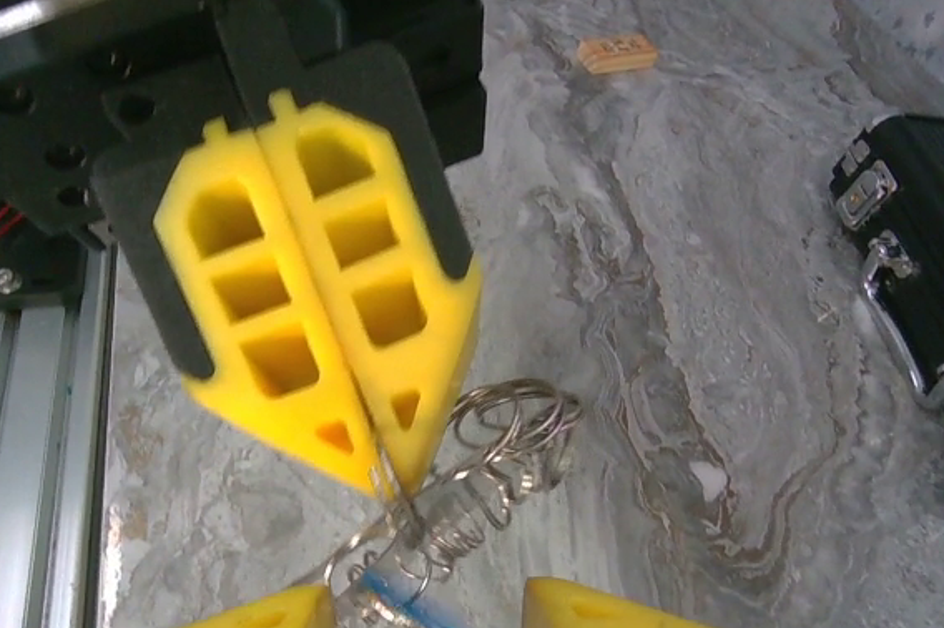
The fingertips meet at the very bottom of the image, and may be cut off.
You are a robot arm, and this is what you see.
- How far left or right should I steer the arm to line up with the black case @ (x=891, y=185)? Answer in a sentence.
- The lateral move that lines the hand up with the black case @ (x=891, y=185) is 0.293m right.
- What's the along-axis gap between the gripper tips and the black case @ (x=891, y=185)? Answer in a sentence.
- For the fingertips to be even with the black case @ (x=891, y=185), the arm must advance 0.341m.
